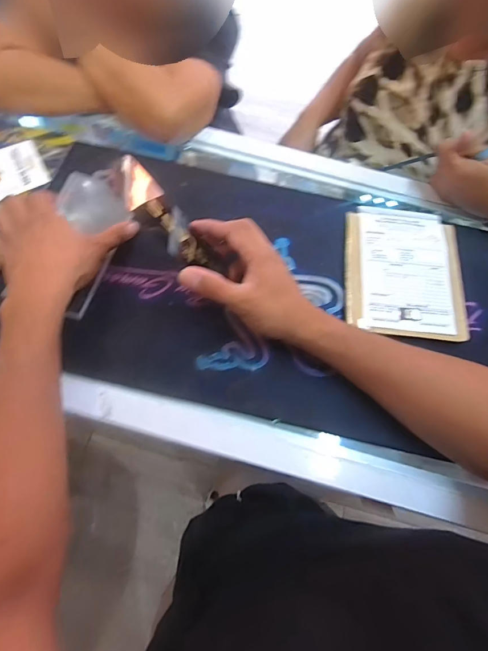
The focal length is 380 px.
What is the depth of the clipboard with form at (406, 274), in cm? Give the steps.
Opposite edges: (404, 210), (404, 337)
Physical size: about 15.4 cm
Size in pixels = 337 - 210 = 127 px
Distance = focal length * physical size / size in pixels = 380 * 15.4 / 127 = 46.1 cm
